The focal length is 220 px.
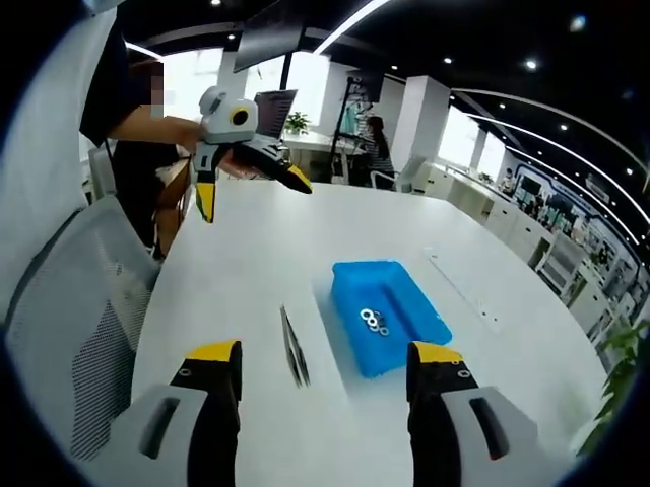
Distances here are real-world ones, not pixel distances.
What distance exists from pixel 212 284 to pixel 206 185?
0.549 feet

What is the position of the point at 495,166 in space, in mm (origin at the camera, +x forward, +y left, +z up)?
(4630, -5066, 2424)

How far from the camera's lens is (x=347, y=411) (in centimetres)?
18.4

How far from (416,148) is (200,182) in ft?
14.231

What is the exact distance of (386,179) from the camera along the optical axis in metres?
2.088

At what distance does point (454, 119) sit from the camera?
12.772 feet

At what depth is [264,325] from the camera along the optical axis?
26.4cm

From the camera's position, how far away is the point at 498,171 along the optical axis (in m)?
4.635

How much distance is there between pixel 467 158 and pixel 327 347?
6.381 metres

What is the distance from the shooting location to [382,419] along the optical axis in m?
0.177

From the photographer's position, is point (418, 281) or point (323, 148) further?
point (323, 148)

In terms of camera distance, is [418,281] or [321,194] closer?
[418,281]

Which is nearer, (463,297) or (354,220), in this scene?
(463,297)

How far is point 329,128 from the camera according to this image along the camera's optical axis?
3948 mm

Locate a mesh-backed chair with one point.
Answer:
(71,335)

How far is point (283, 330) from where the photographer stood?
0.866 ft

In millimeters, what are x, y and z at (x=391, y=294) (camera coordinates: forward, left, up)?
(353, -112, -82)

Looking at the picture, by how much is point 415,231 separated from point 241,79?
440.5 centimetres
